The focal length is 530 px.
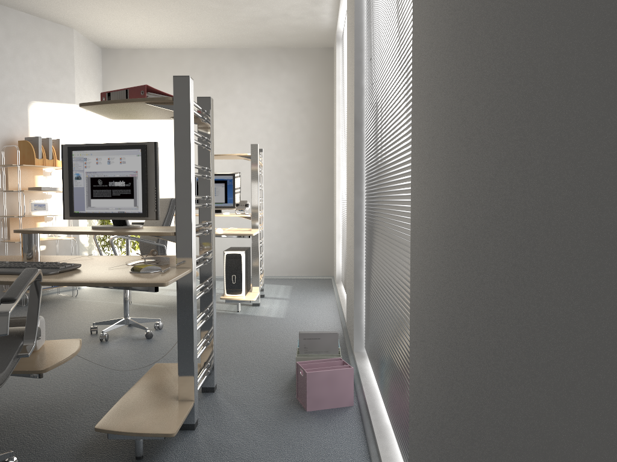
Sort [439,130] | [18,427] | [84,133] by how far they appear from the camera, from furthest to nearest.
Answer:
[84,133] → [18,427] → [439,130]

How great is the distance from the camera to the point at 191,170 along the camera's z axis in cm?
232

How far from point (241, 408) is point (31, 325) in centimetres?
112

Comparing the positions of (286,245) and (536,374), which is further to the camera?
(286,245)

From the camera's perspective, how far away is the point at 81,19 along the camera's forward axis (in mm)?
5787

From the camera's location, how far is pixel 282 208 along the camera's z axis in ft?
22.9

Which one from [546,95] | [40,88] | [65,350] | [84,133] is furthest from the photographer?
[84,133]

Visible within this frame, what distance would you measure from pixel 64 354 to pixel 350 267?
1.87 meters

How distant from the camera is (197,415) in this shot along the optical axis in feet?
7.98

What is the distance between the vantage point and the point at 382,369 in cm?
250

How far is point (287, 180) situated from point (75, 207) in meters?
4.44

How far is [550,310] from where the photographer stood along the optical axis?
57 cm

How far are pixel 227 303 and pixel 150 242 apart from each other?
1590 mm

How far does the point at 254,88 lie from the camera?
6.91 metres

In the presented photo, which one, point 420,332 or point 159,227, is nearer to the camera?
point 420,332

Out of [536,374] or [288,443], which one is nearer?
[536,374]

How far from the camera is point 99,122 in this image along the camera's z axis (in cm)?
682

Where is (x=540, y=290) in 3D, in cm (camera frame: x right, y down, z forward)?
(26, 7, 59)

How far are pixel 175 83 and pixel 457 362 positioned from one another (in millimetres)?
1813

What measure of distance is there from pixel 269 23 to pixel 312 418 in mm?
4686

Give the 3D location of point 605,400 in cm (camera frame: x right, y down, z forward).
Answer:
(25, 15, 46)

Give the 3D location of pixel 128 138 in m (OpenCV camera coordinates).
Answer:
(-2.34, -1.21, 6.96)

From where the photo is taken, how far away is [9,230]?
548 centimetres
